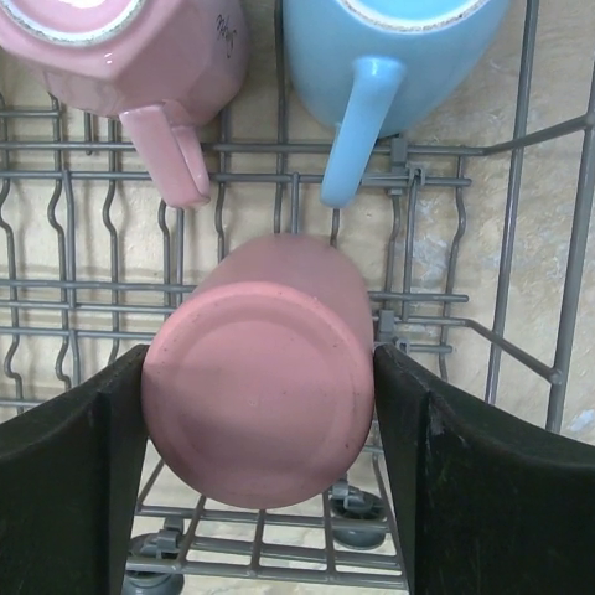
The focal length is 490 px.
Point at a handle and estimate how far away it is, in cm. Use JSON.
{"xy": [377, 74], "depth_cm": 14.8}
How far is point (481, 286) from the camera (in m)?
0.253
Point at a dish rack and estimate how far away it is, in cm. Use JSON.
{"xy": [0, 310], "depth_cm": 27.3}
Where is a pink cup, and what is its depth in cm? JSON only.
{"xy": [258, 371], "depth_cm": 12.2}
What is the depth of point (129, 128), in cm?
16.8
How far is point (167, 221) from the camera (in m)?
0.257
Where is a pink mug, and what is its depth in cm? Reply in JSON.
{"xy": [156, 65], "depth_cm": 14.4}
